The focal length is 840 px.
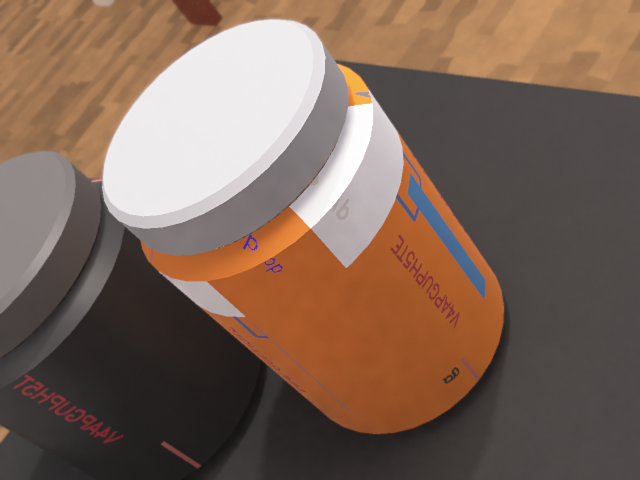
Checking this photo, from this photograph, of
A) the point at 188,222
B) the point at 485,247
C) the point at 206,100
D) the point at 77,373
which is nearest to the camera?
the point at 188,222

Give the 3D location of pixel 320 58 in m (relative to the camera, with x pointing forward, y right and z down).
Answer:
(0.191, 0.000, -0.042)

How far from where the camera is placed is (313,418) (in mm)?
277

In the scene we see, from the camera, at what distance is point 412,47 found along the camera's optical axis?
1.973 m

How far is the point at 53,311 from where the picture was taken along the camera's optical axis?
233 mm

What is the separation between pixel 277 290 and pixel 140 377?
0.254 ft

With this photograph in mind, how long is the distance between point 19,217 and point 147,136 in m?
0.061

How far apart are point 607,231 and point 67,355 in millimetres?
166

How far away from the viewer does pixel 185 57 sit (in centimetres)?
22.4

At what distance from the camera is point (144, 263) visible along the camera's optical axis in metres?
0.254

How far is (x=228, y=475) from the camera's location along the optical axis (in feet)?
0.923

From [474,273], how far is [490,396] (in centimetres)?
3.8

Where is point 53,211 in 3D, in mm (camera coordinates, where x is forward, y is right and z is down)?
(237, -76, -8)

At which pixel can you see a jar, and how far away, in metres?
(306, 227), 0.188 metres

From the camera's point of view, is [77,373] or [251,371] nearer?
[77,373]

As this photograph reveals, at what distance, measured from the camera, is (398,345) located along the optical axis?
8.70 inches

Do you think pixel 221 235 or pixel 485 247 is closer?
pixel 221 235

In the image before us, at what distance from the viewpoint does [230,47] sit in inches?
8.43
